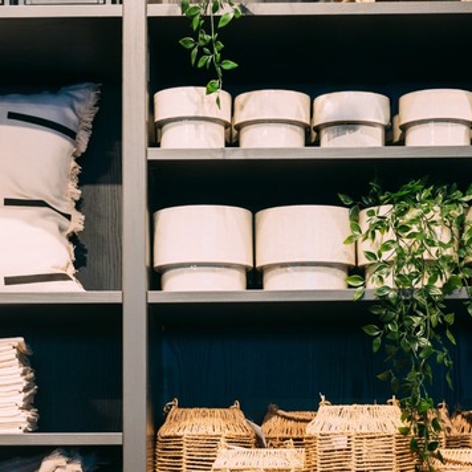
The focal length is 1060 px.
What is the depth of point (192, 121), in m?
2.023
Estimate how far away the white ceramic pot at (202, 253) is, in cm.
200.6
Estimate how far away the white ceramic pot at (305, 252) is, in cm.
199.2
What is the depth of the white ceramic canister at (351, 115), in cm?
201.6
